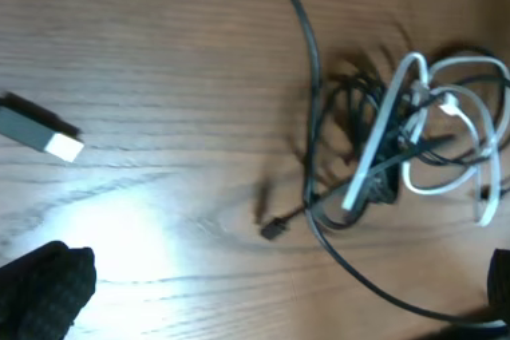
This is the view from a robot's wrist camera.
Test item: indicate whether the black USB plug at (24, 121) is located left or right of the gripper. Left
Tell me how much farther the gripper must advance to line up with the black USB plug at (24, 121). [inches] 4.3 inches
